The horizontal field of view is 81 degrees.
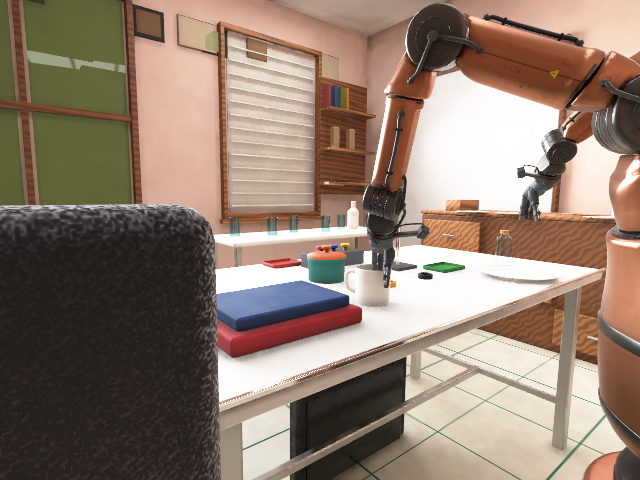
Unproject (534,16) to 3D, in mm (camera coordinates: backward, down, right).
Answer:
(-3005, -1793, 1720)

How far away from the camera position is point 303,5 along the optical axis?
3.701m

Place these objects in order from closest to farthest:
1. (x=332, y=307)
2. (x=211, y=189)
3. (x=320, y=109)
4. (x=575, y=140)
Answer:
(x=332, y=307) < (x=575, y=140) < (x=211, y=189) < (x=320, y=109)

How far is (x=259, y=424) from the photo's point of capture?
1636 millimetres

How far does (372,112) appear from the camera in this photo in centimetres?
444.7

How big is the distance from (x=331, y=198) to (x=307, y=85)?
48.92 inches

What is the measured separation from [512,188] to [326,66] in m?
2.317

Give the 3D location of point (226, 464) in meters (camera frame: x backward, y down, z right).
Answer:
(-0.547, 0.328, -0.137)

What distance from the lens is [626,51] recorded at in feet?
8.430

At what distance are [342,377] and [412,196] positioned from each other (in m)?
3.573

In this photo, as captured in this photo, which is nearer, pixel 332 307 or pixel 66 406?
pixel 66 406

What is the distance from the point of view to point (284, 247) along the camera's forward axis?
4.007 meters

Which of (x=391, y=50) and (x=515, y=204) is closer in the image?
(x=515, y=204)

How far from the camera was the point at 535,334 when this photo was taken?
2.497m

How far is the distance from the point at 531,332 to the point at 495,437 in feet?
3.917

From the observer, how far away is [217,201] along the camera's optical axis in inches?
137.61

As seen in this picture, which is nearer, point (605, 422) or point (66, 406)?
point (66, 406)

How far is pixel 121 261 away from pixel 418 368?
6.519ft

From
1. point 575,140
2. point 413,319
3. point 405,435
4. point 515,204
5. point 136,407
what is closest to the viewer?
point 136,407

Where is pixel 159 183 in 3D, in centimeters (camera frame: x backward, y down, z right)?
(-316.5, -47.7, -135.6)

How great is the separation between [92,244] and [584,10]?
11.967 ft

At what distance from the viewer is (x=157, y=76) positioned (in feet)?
10.079

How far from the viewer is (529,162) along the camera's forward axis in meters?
3.043
